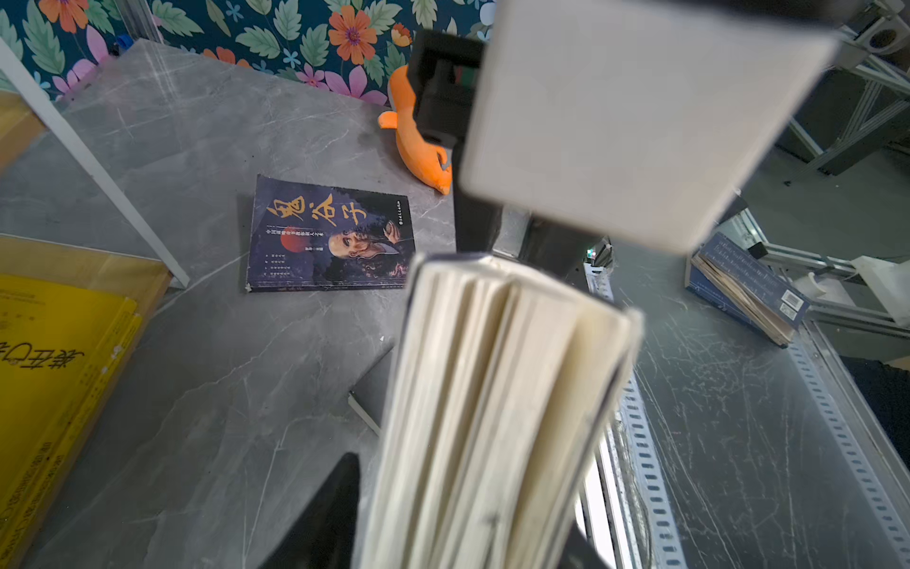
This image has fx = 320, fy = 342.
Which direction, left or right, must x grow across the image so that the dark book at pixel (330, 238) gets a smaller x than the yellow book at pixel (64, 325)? left
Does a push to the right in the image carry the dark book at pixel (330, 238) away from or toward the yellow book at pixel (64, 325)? away from
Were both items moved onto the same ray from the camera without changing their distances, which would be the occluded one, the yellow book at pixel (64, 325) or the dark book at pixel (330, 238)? the dark book
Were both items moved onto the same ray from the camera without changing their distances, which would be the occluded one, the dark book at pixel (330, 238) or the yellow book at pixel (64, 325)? the dark book
